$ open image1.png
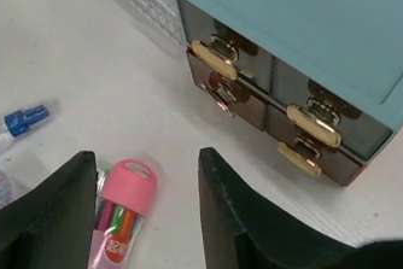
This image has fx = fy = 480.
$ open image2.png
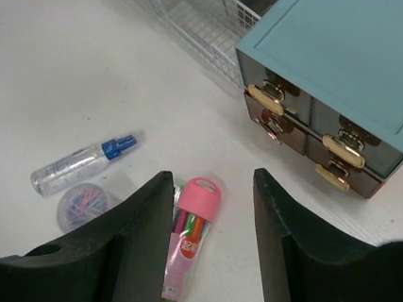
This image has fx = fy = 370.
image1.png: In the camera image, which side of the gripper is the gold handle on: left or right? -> right
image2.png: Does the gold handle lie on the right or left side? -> right
